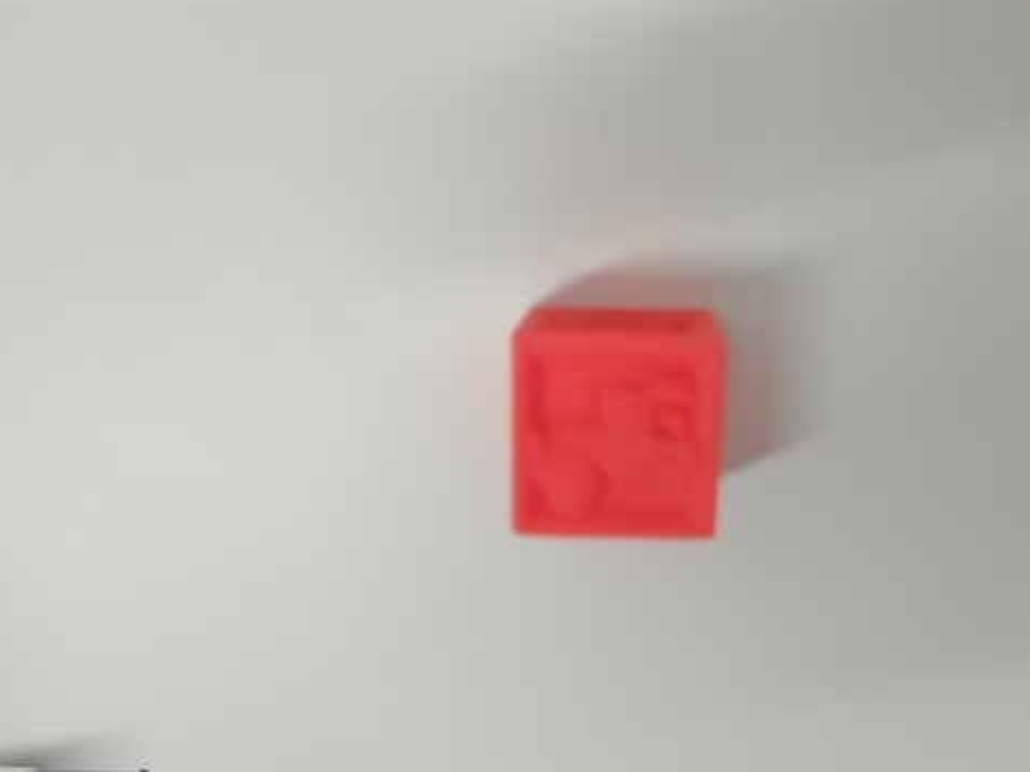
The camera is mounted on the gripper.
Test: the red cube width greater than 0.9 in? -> yes
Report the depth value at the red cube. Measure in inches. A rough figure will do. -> 11 in
